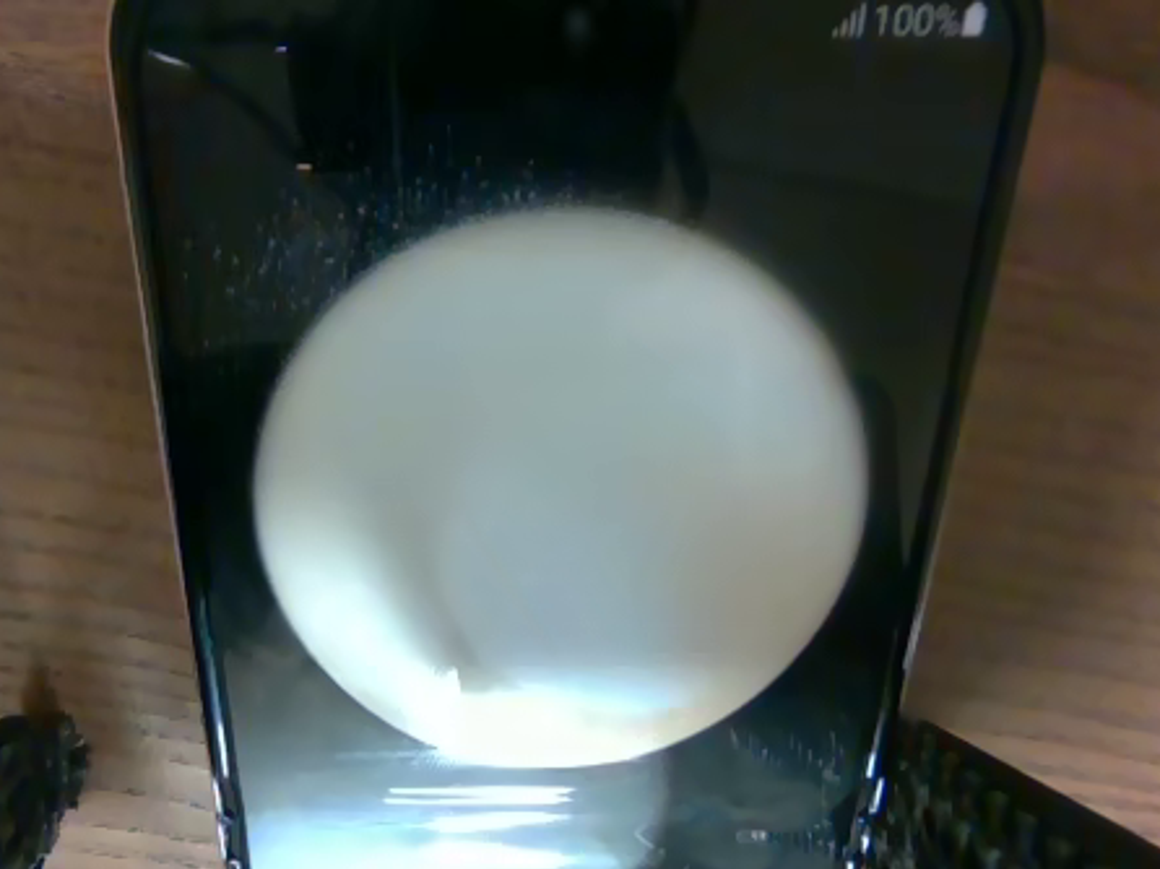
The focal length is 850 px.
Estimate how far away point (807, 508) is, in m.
0.08
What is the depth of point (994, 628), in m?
0.09
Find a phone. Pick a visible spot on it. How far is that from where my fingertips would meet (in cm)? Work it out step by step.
Where the fingertips would meet: pixel (458, 768), depth ~ 9.5 cm
Phone: pixel (804, 126), depth ~ 7.0 cm
Forward = object depth - fingertip depth = 7.0 - 9.5 = -2.5 cm
Right of the fingertips ~ 2.9 cm
Down from the fingertips ~ -6.3 cm
Total distance = sqrt(forward**2 + right**2 + down**2) = sqrt((-2.5)**2 + 2.9**2 + (-6.3)**2) = 7.4 cm
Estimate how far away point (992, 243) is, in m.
0.07
